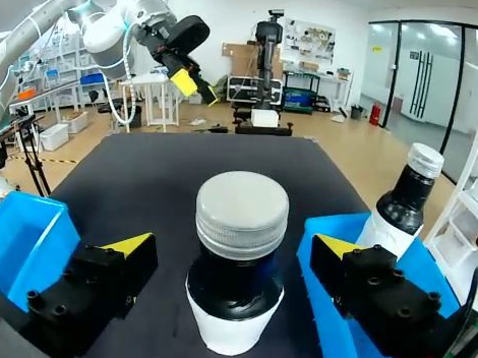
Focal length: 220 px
If this were one lens of a stereo pair, which would show the smaller disparity between left and right images: the cap near (242, 206) or the bottle near (394, 224)? -> The bottle
Someone behind the camera has a finger on the cap near (242, 206). Should I tell them to slide it left or right to reach the bottle near (394, 224)? -> Right
Suppose a hand passes sideways just in front of the lens, blocking the bottle near (394, 224) later than the cap near (242, 206). From which side, right or left, did it enter? -> Left
